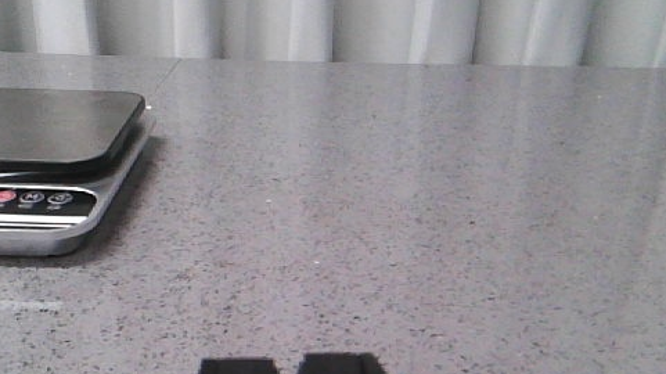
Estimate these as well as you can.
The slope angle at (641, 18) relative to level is 89 deg.
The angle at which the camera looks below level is 22 deg.
